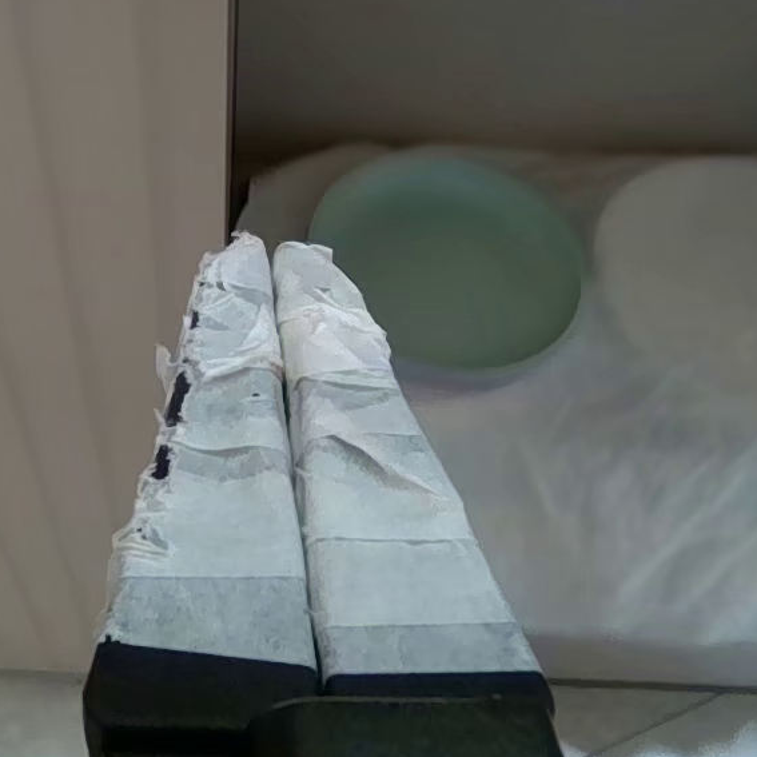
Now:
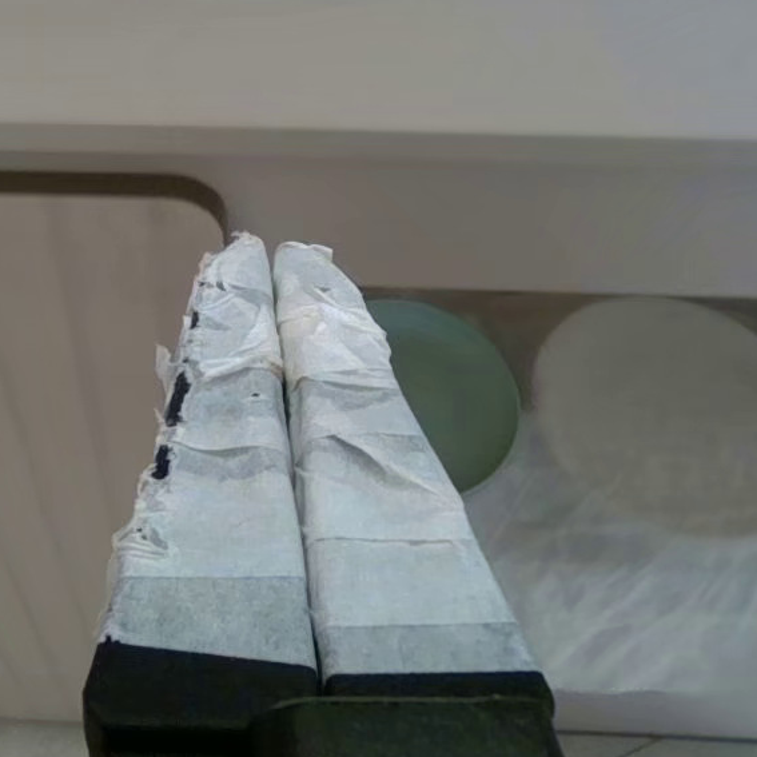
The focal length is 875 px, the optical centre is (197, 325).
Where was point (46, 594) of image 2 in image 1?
[11, 488]
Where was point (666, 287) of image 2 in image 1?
out of view
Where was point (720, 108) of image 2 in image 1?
out of view
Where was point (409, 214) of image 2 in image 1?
out of view
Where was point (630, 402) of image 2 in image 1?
[712, 272]
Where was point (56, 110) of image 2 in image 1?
out of view
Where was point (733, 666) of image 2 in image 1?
out of view
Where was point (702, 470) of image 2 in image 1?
out of view
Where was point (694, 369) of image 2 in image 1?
out of view
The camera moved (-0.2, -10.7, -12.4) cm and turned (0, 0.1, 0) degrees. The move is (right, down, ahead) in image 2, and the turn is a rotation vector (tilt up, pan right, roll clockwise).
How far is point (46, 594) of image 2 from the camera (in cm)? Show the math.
In image 1: (11, 488)
Lens distortion: small
Corrected for the turn = (11, 488) rotated by (0, -0.1, 0) degrees = (9, 488)
Shift in y = 488 − 594 = -106 px
Pixels from centre = 488 − 325 = 163 px
Depth = (focal length × move down − pixels from centre × move ahead) ÷ shift = (875 × (-10.7) − 163 × (-12.4)) ÷ (-106) = (-9362.5 − (-2021.2)) ÷ (-106) = -7341.3 ÷ (-106) = 69.3 cm
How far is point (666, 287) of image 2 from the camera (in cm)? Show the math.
In image 1: out of view, so can't triangulate
Estimated depth ≈ 41.5 cm
